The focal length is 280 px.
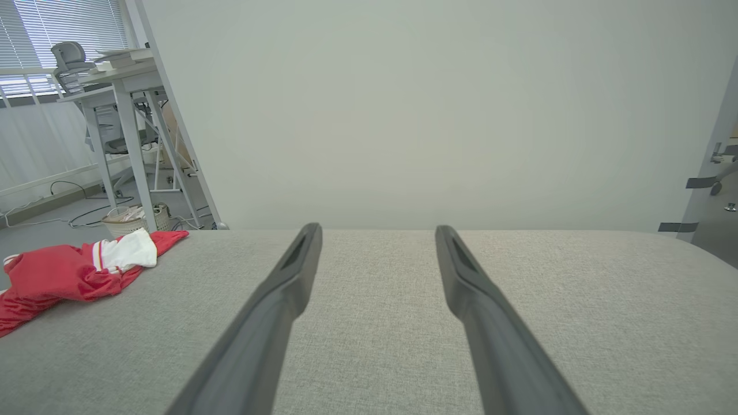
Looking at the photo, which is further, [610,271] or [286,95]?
[286,95]

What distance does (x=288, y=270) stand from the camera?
8.6 cm

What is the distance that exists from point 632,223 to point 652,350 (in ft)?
1.438

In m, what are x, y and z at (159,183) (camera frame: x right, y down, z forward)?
(-1.774, -0.196, 2.371)

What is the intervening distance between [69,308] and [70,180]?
10.170 feet

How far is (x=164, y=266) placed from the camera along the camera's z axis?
1.493 feet

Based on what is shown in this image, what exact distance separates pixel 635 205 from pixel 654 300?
1.158 feet

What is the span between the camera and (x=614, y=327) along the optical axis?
0.257 meters

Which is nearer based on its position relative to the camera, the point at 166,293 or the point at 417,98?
the point at 166,293

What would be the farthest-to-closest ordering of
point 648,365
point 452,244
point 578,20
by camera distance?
point 578,20 → point 648,365 → point 452,244

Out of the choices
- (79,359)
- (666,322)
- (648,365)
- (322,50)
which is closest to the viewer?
(648,365)

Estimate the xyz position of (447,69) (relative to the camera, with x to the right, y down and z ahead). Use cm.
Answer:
(15.3, -26.2, 53.3)

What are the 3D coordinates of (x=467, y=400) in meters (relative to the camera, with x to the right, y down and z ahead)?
(0.078, 0.150, 0.215)

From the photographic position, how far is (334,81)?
2.001 feet

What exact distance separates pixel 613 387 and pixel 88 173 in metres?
3.724

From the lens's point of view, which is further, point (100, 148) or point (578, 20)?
point (100, 148)

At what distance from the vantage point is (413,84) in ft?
1.849

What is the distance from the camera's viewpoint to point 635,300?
0.285 metres

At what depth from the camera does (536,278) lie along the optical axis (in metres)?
0.333

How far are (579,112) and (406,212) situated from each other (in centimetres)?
39.3

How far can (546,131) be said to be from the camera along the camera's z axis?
0.528m

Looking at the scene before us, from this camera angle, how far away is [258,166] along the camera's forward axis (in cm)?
77.5

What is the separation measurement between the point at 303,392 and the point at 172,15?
2.801 ft
